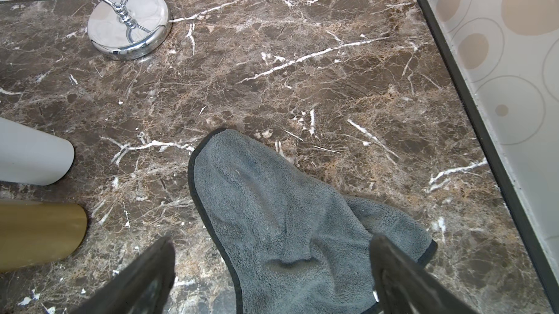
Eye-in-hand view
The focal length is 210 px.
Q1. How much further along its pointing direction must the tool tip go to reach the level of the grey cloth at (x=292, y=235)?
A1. 99 mm.

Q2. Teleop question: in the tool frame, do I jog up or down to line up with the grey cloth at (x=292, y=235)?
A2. Down.

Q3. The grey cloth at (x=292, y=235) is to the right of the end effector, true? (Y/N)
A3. Y.

